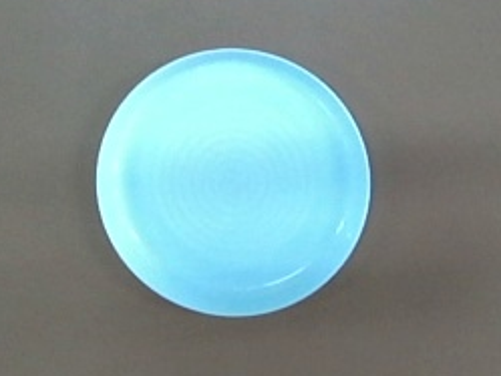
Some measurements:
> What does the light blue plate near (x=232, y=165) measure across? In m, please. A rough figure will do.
0.18 meters.
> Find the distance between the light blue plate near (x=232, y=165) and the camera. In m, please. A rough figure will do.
0.54 meters.
